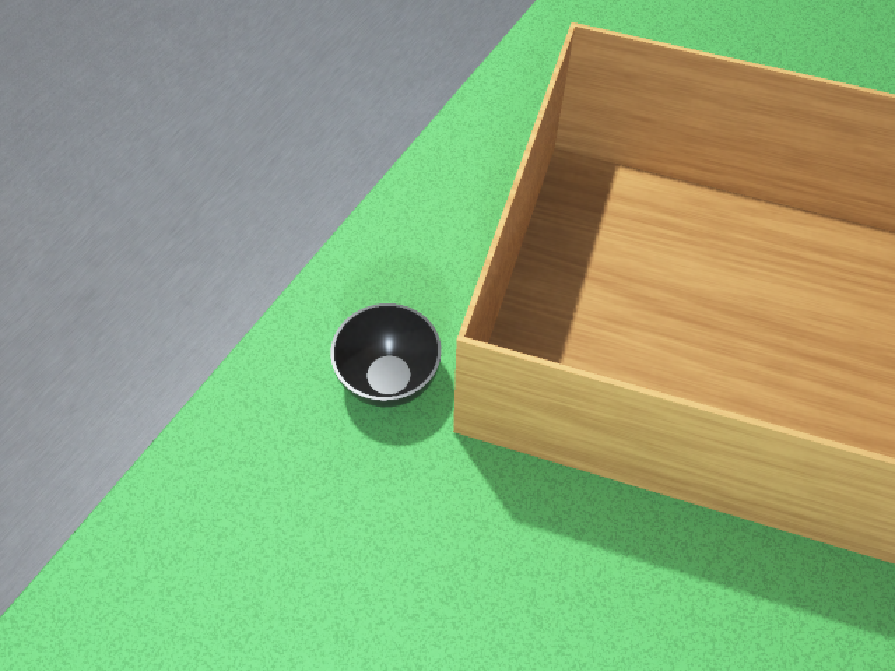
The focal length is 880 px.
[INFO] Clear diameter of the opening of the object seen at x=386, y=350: 8.4 centimetres
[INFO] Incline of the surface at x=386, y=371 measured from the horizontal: 0°
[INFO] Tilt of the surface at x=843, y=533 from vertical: 0°
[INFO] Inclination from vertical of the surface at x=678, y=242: 90°
